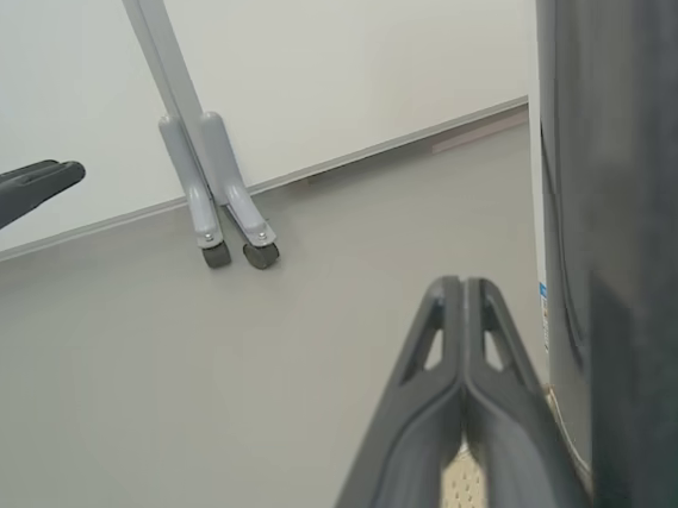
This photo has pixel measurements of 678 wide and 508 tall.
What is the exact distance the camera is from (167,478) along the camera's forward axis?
72.0cm

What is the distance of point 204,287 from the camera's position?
105.9 cm

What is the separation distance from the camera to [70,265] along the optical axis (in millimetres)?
1262

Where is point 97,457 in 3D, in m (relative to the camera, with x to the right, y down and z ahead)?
(-0.292, 0.248, 0.780)

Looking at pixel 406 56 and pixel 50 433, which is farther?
pixel 406 56

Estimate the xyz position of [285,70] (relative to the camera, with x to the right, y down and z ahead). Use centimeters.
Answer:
(-9.6, -32.9, 107.4)

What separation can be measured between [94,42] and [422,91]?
22.42 inches

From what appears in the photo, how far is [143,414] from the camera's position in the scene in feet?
2.702

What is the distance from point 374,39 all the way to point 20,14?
0.557m

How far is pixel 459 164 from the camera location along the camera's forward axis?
1.199 m

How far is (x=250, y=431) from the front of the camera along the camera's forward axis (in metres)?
0.744

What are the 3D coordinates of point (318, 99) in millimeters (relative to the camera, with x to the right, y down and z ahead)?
(-38, -289, 1112)

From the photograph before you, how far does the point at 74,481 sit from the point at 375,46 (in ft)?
2.701

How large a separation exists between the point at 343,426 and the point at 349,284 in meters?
0.289

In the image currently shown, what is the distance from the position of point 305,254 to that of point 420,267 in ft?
0.741

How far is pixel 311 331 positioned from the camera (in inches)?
34.37

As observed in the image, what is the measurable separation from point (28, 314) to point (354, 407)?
2.319 feet

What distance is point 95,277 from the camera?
1.197 m

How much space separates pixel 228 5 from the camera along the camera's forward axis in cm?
100.1
